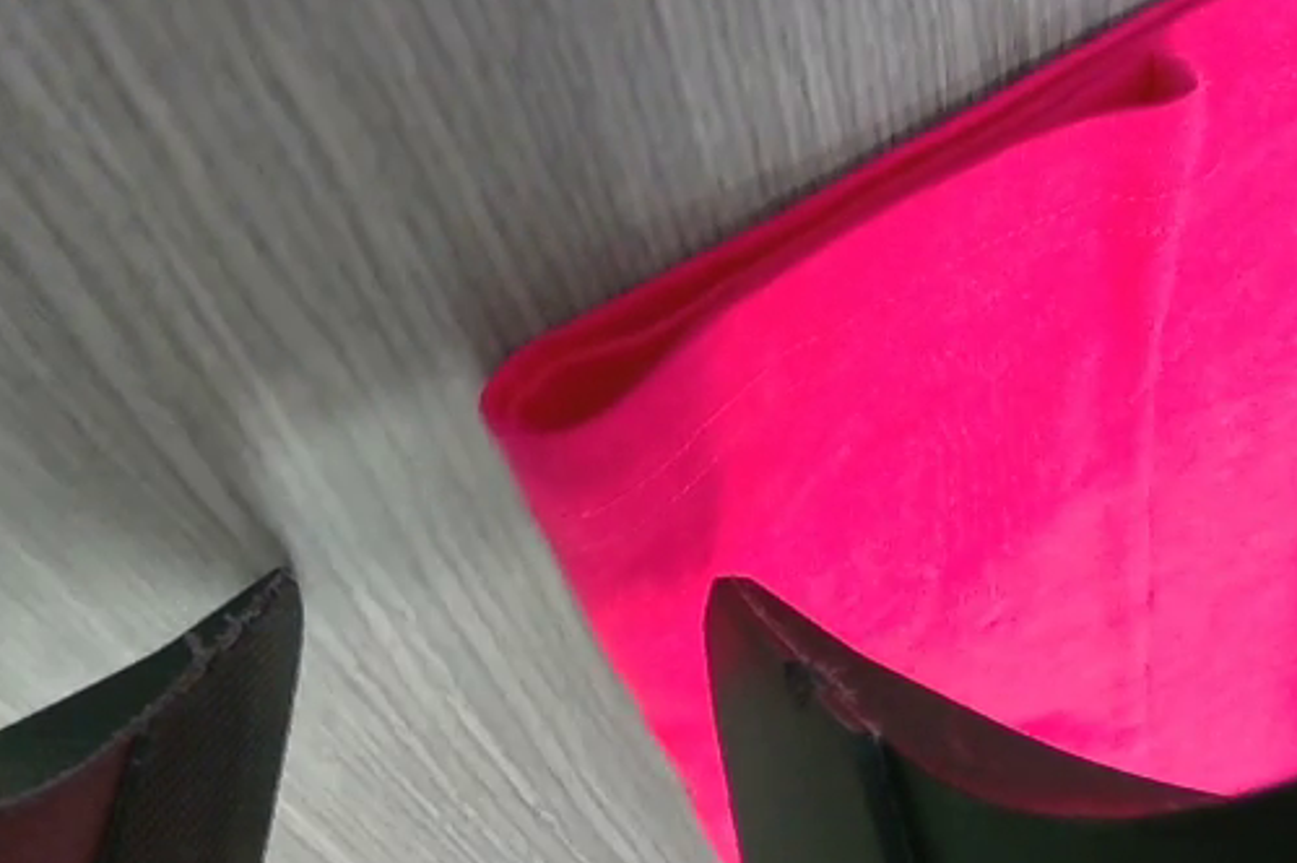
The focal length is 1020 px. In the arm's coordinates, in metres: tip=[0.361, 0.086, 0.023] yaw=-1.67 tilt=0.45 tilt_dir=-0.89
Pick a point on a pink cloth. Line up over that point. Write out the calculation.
Pink cloth: pixel (1012, 406)
Going straight down, the gripper lands at: (486, 551)
Offset right in the picture ≈ 0.093 m
Offset up in the picture ≈ 0.011 m
Picture right, in the arm's axes = (cos(yaw), sin(yaw)) = (cos(-1.67), sin(-1.67)) = (-0.099, -0.995)
Picture up, in the arm's axes = (-sin(yaw), cos(yaw)) = (0.995, -0.099)
Move = offset right × picture right + offset up × picture up = 0.093 × (-0.099, -0.995) + 0.011 × (0.995, -0.099) = (0.002, -0.094) m
Goal = tip + move = (0.361, 0.086) + (0.002, -0.094) = (0.363, -0.008) m
Distance to move = √(0.002² + (-0.094)²) = 0.094 m
Lined up already (within 0.02 m)? 0.094 ≥ 0.02, so no
